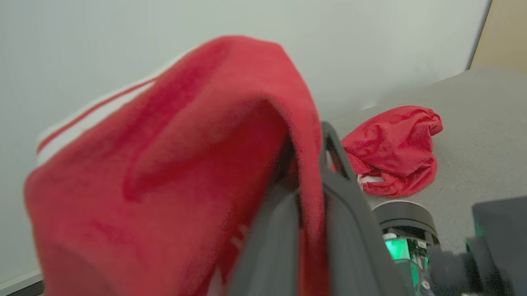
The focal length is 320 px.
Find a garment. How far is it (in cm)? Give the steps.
Position in the image: (389, 146)
Edge pixels: (383, 112), (417, 191)
Apparent span = sqrt((417 - 383)^2 + (191 - 112)^2) = 86 px
Actual span ≈ 16.1 cm
Depth = focal length * actual span / apparent span = 320 * 16.1 / 86 = 59.9 cm
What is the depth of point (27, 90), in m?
0.52
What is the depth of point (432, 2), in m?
1.24
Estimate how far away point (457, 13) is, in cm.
140.6
